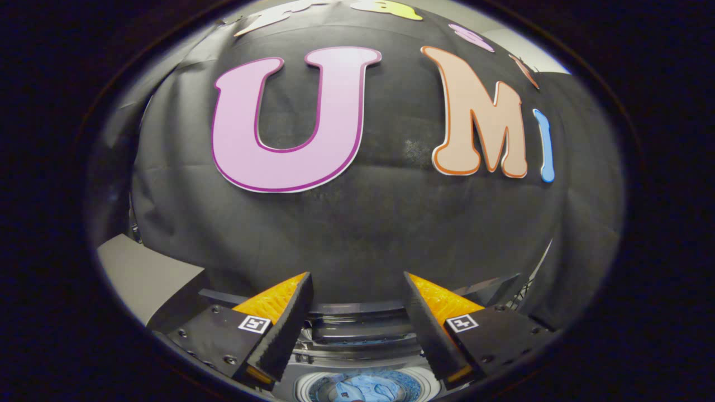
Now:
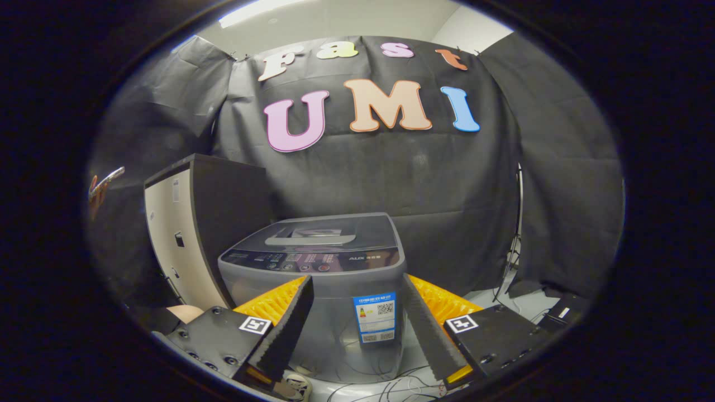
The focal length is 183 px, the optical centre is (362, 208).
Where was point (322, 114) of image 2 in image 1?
[359, 102]
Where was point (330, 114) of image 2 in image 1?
[378, 107]
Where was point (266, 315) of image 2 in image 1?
on the gripper
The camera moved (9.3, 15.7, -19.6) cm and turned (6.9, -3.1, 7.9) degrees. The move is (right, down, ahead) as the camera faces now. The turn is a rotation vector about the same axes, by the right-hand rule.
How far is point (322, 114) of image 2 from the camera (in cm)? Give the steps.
In image 1: (359, 102)
Lens distortion: too large to triangulate
Depth ~ 40.4 cm
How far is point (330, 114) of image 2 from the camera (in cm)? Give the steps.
In image 1: (378, 107)
Lens distortion: too large to triangulate
Depth ~ 40.4 cm
